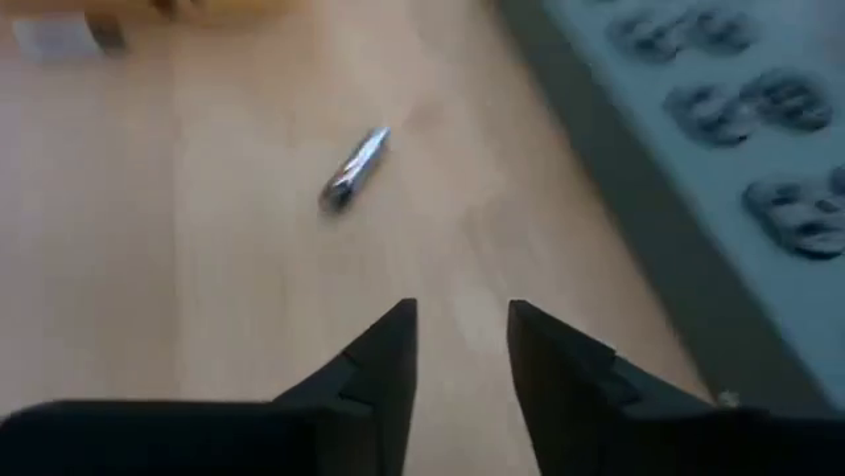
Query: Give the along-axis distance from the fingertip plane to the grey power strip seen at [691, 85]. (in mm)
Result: about 93 mm
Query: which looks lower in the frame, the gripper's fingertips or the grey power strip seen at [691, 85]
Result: the gripper's fingertips
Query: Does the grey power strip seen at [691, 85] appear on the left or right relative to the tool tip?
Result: right
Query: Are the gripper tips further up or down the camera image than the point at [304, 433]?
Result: up
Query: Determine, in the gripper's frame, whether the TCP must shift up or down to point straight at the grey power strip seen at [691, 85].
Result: up
